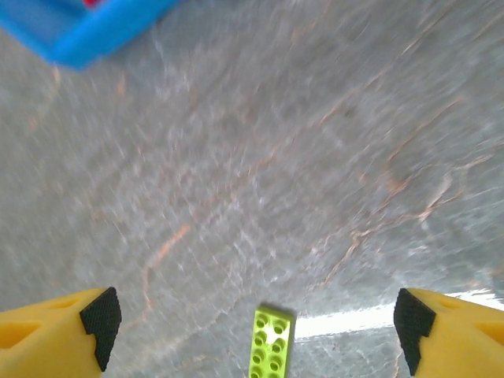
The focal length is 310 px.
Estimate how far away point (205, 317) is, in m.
0.293
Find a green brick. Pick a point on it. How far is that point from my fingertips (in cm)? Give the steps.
Where the fingertips would meet: at (256, 302), depth ≈ 9.3 cm
Green brick: at (273, 324), depth ≈ 25.3 cm
Ahead = object depth − fingertip depth = 25.3 − 9.3 = 16.0 cm
Right of the fingertips ≈ 1.5 cm
Down from the fingertips ≈ 7.9 cm
Distance = √(ahead² + right² + down²) = √(16.0² + 1.5² + 7.9²) = 17.9 cm
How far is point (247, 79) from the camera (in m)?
0.262
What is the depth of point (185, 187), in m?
0.296
